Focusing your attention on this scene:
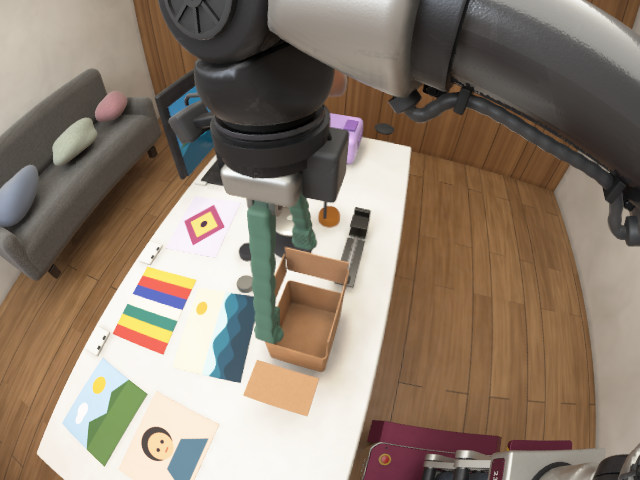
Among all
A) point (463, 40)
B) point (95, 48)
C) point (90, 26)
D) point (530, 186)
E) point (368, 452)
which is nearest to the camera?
point (463, 40)

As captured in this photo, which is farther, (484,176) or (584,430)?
(484,176)

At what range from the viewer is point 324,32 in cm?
8.2

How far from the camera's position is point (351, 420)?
686 millimetres

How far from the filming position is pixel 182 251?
0.994 m

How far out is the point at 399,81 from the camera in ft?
0.296

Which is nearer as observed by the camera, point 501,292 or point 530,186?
point 501,292

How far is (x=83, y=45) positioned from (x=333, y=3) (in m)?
3.016

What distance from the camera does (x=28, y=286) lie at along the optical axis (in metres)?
1.661

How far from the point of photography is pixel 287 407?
59.9 centimetres

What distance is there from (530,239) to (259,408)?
2259mm

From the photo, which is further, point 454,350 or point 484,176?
point 484,176

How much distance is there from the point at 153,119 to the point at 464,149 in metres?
2.551

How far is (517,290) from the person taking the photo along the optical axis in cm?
177.2

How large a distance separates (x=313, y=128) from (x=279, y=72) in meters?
0.040

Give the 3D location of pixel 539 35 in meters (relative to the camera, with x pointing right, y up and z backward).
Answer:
(0.059, 0.055, -0.058)

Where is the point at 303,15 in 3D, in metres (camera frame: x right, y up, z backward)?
(-0.005, 0.069, -0.080)

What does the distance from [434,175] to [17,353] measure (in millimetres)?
3446

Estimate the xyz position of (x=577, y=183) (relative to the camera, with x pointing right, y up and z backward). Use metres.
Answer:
(2.179, 0.478, -2.025)

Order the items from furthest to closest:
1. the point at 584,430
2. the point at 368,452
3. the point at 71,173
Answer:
1. the point at 71,173
2. the point at 584,430
3. the point at 368,452

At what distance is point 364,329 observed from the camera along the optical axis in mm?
845

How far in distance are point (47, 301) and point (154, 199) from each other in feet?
3.773

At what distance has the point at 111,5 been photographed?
1.815 metres
